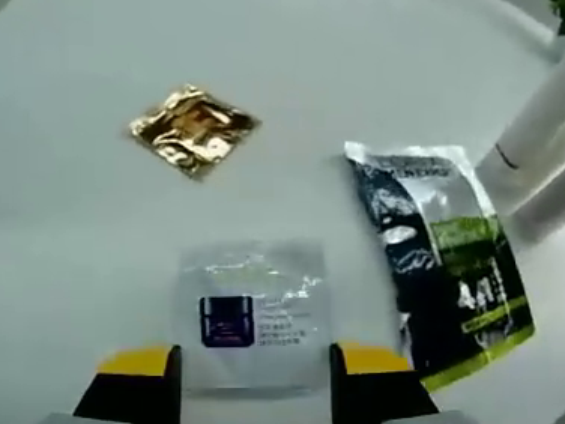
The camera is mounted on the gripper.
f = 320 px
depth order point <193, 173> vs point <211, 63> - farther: point <211, 63>
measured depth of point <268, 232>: 7 in
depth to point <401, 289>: 6 in
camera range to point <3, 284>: 5 in
